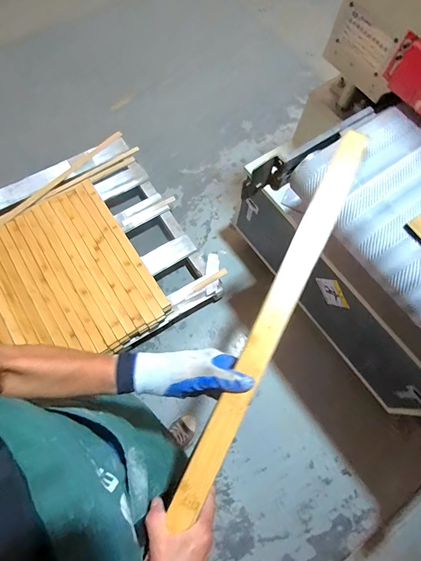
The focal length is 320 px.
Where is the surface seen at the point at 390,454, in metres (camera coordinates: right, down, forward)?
(0.773, 0.745, 1.362)

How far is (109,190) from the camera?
163.1 centimetres

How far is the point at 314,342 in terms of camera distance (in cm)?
159.4

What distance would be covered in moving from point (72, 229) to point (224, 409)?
119.0 cm

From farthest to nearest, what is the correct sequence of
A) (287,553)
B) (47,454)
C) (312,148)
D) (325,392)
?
(325,392) → (287,553) → (312,148) → (47,454)

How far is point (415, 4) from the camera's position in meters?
0.774

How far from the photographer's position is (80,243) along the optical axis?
1.389 meters

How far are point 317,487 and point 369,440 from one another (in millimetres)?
332

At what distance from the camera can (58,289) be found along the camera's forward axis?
1.363 m

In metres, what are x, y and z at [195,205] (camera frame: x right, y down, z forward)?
(-0.080, -0.410, 1.729)

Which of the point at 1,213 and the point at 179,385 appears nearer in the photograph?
the point at 179,385

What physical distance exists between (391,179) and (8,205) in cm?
177.4

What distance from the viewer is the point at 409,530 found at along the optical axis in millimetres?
1249

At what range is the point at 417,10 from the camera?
0.785 metres

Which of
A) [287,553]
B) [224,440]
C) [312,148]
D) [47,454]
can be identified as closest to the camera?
[47,454]

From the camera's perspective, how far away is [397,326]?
1103 mm

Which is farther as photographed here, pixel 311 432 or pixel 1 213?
pixel 1 213

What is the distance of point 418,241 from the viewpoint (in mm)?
646

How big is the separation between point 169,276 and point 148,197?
17.44 inches

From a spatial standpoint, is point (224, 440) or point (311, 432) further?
point (311, 432)

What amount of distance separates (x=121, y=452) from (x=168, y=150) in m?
1.690

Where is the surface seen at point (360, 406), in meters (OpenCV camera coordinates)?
(0.698, 0.585, 1.479)

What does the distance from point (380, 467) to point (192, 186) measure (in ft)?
5.328
